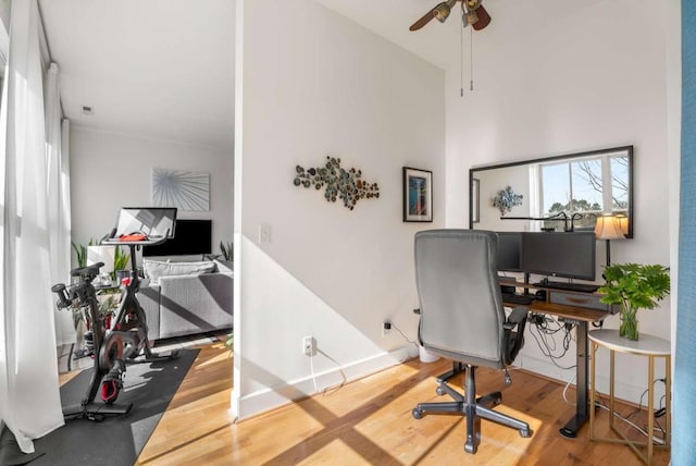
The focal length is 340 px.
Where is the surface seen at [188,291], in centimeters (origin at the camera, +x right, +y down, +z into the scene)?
(-166, 61, 351)

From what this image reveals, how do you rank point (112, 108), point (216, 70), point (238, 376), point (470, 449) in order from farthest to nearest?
point (112, 108) > point (216, 70) > point (238, 376) > point (470, 449)

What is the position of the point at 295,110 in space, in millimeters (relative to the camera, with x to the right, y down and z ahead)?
(-368, -854, 2346)

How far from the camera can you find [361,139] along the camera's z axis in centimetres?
275

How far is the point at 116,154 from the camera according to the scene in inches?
211

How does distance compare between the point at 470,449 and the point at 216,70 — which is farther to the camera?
the point at 216,70

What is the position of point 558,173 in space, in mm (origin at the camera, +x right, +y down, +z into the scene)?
(1624, -457, 2592)

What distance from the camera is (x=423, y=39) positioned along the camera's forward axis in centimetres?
290

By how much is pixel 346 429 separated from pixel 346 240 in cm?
129

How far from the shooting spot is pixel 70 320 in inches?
136

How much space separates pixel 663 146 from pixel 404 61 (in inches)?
79.8

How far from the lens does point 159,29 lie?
8.64 ft

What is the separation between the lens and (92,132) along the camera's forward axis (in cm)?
517

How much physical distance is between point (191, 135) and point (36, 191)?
4020 mm

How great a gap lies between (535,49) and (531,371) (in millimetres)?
2639

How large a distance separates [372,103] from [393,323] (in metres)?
1.91

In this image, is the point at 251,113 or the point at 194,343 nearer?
the point at 251,113

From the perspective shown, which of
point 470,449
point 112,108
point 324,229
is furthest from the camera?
point 112,108

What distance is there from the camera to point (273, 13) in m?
2.23

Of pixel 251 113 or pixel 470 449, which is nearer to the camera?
pixel 470 449

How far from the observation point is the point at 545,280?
2461 mm

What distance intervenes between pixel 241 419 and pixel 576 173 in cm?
286

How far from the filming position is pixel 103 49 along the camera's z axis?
9.58 feet
